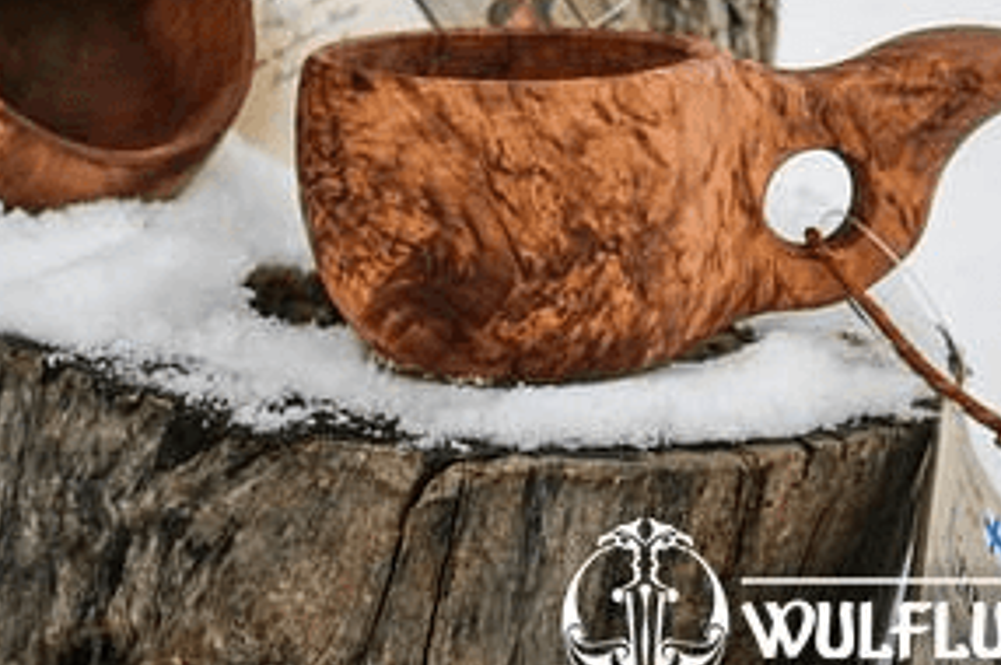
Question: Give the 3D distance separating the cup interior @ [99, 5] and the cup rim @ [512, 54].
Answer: about 11.7 cm

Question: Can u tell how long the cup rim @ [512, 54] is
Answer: about 9.2 cm

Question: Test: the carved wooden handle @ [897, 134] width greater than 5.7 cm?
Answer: nope

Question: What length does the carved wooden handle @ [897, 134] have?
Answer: about 7.4 cm

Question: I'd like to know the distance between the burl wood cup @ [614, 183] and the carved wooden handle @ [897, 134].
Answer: about 6.8 cm

